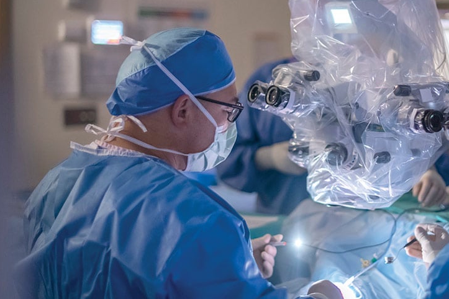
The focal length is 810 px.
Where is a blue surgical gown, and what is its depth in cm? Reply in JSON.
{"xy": [247, 147], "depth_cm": 198.0}
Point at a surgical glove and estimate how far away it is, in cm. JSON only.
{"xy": [277, 159], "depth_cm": 186.2}
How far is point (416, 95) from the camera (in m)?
1.386
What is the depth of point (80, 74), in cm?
201.2
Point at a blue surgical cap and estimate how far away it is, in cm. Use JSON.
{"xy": [177, 59], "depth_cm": 137.8}
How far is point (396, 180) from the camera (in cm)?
147.3
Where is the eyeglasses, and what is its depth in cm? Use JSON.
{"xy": [233, 107], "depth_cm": 144.5}
